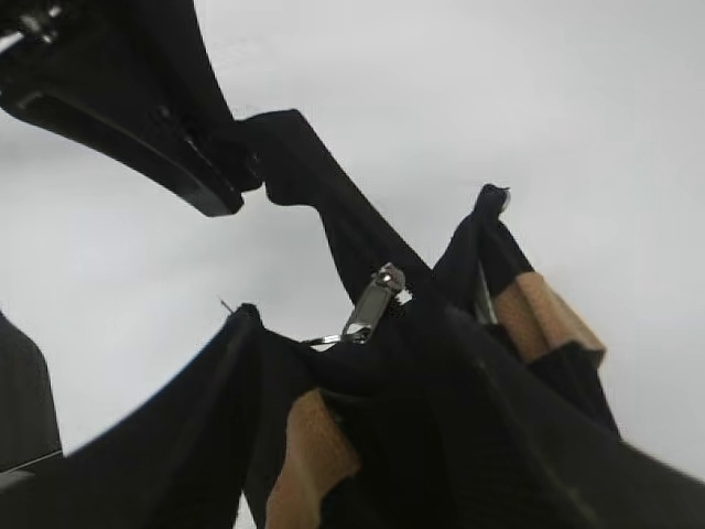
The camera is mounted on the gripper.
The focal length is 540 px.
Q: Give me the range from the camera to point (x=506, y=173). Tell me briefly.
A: Roughly 0.39 m.
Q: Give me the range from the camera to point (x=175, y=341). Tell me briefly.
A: Roughly 0.33 m.
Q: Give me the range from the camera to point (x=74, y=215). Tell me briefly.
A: Roughly 0.38 m.
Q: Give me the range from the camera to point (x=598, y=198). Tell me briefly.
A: Roughly 0.38 m.
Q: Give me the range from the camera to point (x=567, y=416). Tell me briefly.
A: Roughly 0.08 m.
